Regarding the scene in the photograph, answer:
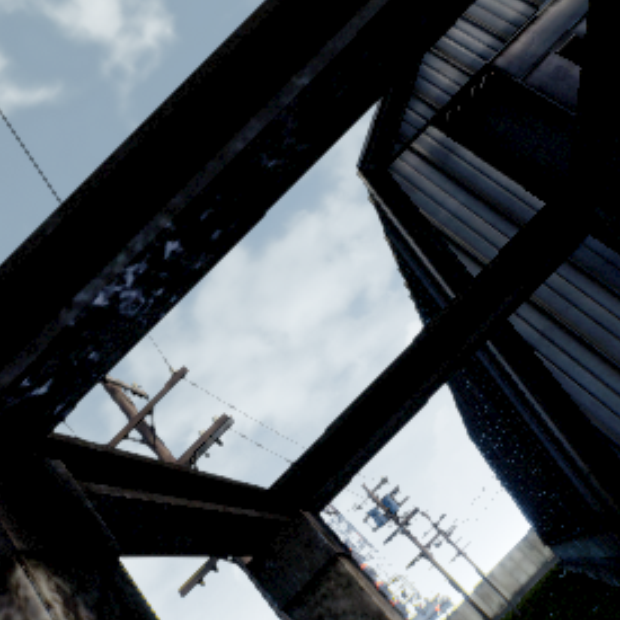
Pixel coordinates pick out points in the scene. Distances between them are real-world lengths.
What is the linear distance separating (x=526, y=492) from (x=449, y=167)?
2499 cm

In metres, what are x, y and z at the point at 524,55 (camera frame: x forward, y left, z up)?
(18.68, -5.43, 6.63)

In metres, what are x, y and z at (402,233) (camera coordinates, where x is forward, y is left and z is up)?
(17.85, -2.19, 1.96)

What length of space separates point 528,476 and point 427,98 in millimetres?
17684

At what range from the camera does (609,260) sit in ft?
55.2

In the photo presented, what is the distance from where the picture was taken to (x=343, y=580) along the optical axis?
9.89ft

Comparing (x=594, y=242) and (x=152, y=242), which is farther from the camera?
(x=594, y=242)

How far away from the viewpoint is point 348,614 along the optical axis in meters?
2.98

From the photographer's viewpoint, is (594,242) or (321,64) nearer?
(321,64)

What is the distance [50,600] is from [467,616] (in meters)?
80.6

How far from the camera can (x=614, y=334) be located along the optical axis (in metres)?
16.4

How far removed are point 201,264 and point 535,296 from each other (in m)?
16.6

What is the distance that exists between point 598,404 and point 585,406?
0.27 metres

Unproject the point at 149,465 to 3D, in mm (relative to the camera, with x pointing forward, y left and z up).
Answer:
(2173, 489, -457)

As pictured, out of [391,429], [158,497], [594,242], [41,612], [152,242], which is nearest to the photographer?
[41,612]

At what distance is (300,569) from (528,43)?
60.6ft

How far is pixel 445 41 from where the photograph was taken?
771 inches

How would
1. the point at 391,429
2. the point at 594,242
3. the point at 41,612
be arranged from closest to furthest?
the point at 41,612, the point at 391,429, the point at 594,242

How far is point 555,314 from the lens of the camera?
16784 millimetres

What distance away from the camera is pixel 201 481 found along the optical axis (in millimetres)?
2569

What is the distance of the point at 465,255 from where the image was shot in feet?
58.0

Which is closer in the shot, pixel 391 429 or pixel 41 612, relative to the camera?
pixel 41 612

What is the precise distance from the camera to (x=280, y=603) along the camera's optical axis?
304 cm
